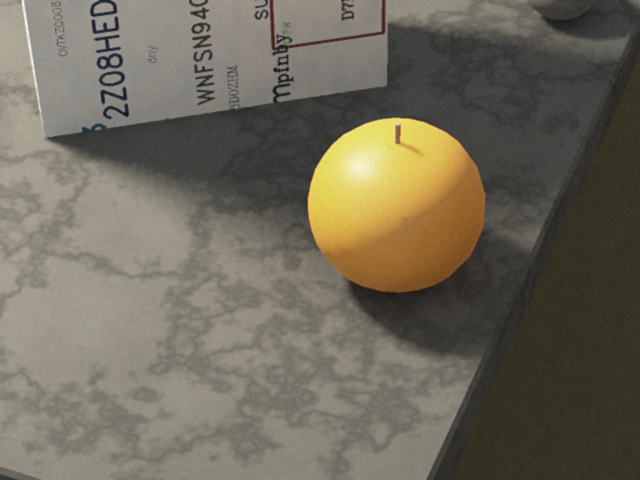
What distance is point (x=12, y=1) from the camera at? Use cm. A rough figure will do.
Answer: ~94 centimeters
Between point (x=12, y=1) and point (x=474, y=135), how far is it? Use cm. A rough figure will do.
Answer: ~26 centimeters
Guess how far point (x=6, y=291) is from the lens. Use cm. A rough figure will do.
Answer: ~78 centimeters
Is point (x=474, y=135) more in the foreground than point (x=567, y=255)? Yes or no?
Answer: yes
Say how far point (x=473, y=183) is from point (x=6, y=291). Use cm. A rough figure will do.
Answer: ~21 centimeters
